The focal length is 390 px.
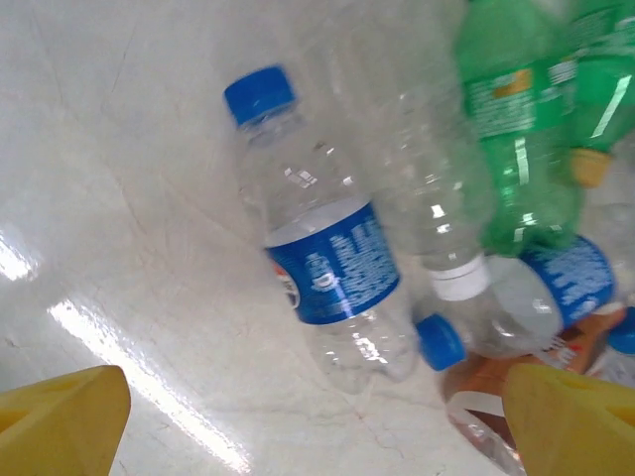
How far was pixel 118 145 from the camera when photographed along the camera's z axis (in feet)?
0.597

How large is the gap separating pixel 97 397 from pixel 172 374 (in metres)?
0.136

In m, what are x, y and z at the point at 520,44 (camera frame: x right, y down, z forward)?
(0.100, -0.093, 0.184)

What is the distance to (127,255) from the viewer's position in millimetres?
191

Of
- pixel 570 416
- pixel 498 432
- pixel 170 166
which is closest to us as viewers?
pixel 570 416

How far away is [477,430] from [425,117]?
0.613ft

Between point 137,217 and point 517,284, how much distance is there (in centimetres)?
20.6

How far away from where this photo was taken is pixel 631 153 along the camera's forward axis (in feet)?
0.763

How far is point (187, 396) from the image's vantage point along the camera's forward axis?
0.212 m

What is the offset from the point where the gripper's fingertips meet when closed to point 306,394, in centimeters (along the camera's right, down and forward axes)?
(-0.4, 5.9, 14.3)

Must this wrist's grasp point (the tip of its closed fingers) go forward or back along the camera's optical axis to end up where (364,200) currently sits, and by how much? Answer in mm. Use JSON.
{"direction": "forward", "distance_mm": 83}

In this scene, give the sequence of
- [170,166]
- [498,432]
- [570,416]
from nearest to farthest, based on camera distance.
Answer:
[570,416], [170,166], [498,432]

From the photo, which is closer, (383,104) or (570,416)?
(570,416)

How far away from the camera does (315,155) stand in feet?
0.545

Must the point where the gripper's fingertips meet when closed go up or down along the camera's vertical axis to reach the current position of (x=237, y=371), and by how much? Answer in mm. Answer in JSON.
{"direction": "down", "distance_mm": 39}

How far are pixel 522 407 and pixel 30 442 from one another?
95 millimetres

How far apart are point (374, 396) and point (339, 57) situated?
0.202m

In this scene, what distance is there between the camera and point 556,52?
186 millimetres

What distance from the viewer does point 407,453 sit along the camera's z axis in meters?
0.270

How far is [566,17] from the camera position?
0.240 metres

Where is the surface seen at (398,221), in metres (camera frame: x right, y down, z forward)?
(0.043, -0.009, 0.193)

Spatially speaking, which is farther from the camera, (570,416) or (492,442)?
(492,442)

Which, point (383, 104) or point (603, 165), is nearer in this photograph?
point (383, 104)

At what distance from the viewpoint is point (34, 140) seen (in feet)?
0.561

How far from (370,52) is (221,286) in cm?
13.5

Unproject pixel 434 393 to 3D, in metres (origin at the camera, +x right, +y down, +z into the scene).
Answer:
(0.085, 0.107, 0.269)

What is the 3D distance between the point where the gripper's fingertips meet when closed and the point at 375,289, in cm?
8.6
